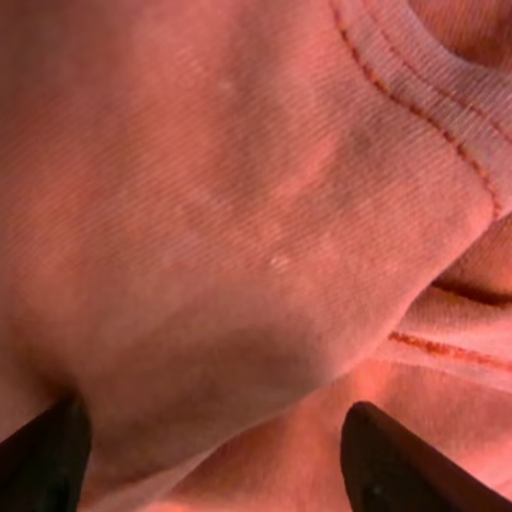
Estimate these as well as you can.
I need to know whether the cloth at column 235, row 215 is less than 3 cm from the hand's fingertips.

nope

